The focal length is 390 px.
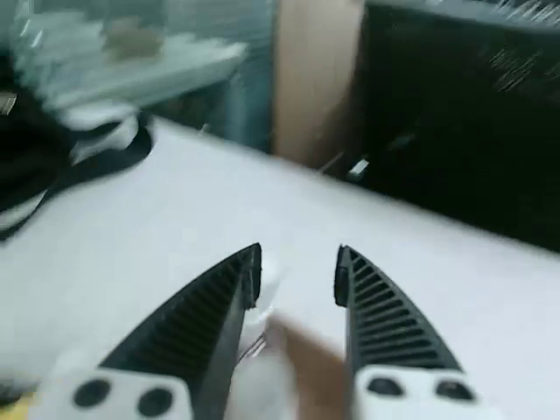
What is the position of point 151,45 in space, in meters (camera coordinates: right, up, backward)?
(-0.299, 0.360, -0.867)

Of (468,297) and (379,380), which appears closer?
(379,380)

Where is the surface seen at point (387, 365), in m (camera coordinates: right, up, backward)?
(0.020, -0.032, -0.081)

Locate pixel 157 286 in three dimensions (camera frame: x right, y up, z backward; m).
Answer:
(-0.115, -0.067, -0.348)

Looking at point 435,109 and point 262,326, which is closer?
point 262,326

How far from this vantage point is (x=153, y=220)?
0.42 metres

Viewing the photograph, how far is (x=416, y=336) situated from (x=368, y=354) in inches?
0.50

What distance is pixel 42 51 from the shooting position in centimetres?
70.0

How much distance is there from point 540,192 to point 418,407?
20.40 inches

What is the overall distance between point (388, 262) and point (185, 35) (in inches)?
31.33

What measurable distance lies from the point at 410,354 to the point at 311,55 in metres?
1.08

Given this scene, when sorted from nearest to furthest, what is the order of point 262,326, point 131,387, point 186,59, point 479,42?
point 131,387, point 262,326, point 479,42, point 186,59

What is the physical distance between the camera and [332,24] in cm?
107.6

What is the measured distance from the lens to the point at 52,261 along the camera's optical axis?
1.220ft

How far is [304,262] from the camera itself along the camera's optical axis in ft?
1.23

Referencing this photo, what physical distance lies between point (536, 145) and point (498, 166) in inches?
2.03

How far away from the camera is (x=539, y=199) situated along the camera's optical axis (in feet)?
1.63

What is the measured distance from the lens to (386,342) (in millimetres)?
89

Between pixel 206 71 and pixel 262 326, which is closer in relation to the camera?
pixel 262 326

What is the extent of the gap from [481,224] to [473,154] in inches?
4.19

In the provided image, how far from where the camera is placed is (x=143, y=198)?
454mm

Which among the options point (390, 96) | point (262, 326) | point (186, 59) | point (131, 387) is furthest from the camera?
point (186, 59)

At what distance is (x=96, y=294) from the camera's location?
339 mm
